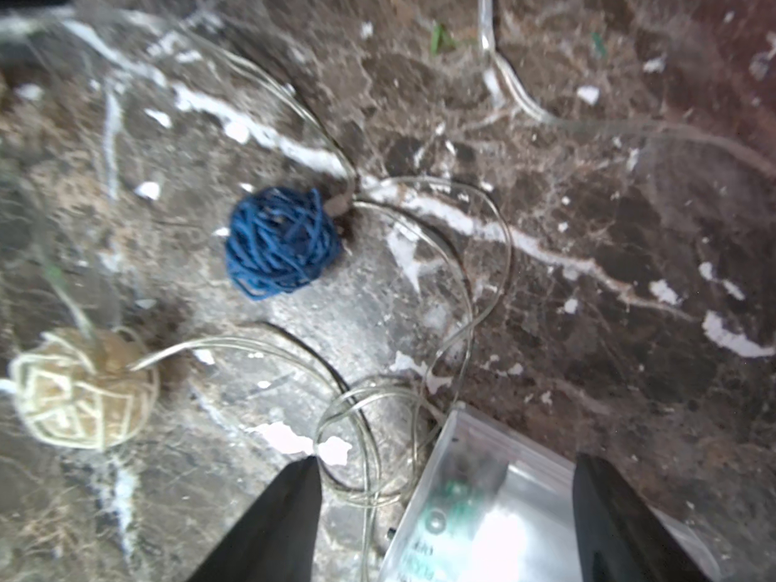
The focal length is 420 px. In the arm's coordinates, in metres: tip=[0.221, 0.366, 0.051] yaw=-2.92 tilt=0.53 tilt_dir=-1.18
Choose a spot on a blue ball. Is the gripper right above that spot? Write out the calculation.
Blue ball: at (281, 245)
Where the gripper would land: (455, 426)
Error right in the image ≈ -0.045 m
Error up in the image ≈ 0.051 m
Image right, in the arm's axes = (cos(yaw), sin(yaw)) = (cos(-2.92), sin(-2.92)) = (-0.976, -0.220)
Image up, in the arm's axes = (-sin(yaw), cos(yaw)) = (0.220, -0.976)
Move = error right × image right + error up × image up = -0.045 × (-0.976, -0.220) + 0.051 × (0.220, -0.976) = (0.055, -0.040) m
Target = tip + move = (0.221, 0.366) + (0.055, -0.040) = (0.276, 0.326) m
Distance to move = √(0.055² + (-0.040)²) = 0.068 m
Lined up (within 0.02 m)? 0.068 ≥ 0.02, so no
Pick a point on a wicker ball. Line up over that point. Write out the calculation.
Wicker ball: at (85, 404)
Where the gripper would land: (455, 426)
Error right in the image ≈ -0.098 m
Error up in the image ≈ 0.011 m
Image right, in the arm's axes = (cos(yaw), sin(yaw)) = (cos(-2.92), sin(-2.92)) = (-0.976, -0.220)
Image up, in the arm's axes = (-sin(yaw), cos(yaw)) = (0.220, -0.976)
Move = error right × image right + error up × image up = -0.098 × (-0.976, -0.220) + 0.011 × (0.220, -0.976) = (0.098, 0.011) m
Target = tip + move = (0.221, 0.366) + (0.098, 0.011) = (0.319, 0.377) m
Distance to move = √(0.098² + 0.011²) = 0.099 m
Lined up already (within 0.02 m)? 0.099 ≥ 0.02, so no
